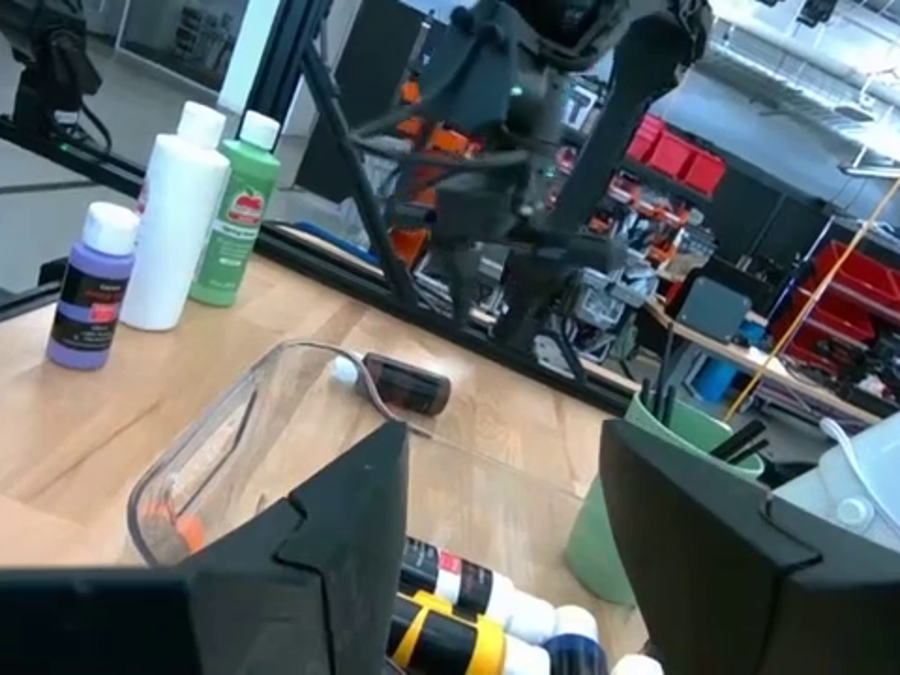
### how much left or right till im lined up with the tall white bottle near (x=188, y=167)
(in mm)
left 180 mm

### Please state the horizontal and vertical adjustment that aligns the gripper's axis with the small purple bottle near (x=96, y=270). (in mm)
left 210 mm / down 28 mm

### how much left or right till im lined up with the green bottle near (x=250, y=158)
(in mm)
left 164 mm

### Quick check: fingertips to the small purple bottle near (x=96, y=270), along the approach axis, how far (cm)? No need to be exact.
24 cm

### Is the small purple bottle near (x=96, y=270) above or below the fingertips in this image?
above

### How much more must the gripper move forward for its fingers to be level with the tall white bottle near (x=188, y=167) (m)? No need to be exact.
0.32 m

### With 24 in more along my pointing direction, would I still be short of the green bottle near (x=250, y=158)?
no

